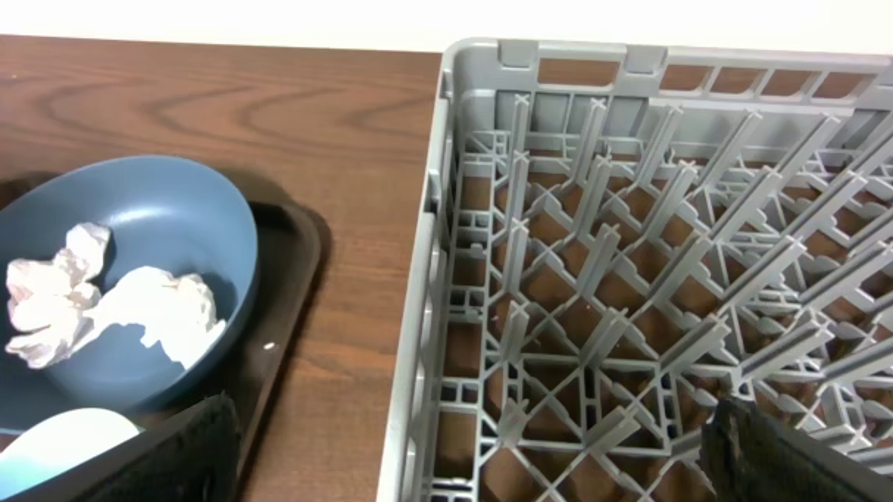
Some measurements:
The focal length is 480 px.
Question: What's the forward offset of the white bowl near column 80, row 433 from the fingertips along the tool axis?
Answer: 4.0 in

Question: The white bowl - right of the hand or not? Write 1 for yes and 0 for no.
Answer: 0

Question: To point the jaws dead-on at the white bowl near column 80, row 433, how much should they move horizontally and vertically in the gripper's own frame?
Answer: 7.4 in to the left, then 4.0 in down

